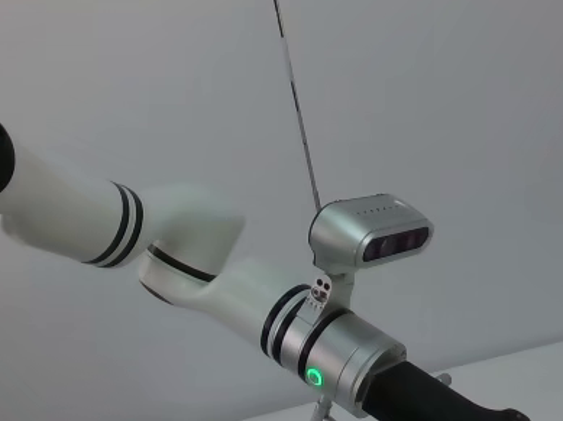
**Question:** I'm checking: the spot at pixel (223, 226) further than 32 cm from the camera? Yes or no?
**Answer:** yes

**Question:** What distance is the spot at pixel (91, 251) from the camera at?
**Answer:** about 53.8 cm

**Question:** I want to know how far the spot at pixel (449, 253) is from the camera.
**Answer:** about 90.4 cm

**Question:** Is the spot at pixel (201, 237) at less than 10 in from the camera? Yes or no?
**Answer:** no

